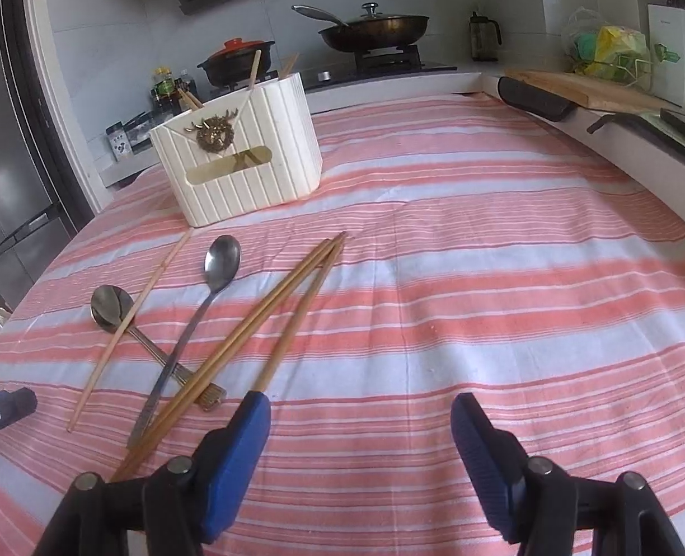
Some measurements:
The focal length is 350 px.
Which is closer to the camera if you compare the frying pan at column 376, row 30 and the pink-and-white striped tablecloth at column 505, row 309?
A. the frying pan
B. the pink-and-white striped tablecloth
B
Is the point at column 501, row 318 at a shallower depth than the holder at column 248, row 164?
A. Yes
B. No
A
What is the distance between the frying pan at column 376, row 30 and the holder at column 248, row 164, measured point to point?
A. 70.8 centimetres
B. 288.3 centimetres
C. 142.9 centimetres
A
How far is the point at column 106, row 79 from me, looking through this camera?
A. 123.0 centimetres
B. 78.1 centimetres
B
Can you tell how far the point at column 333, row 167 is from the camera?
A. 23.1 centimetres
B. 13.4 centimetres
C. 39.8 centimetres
C
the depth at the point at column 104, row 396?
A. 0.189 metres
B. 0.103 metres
A
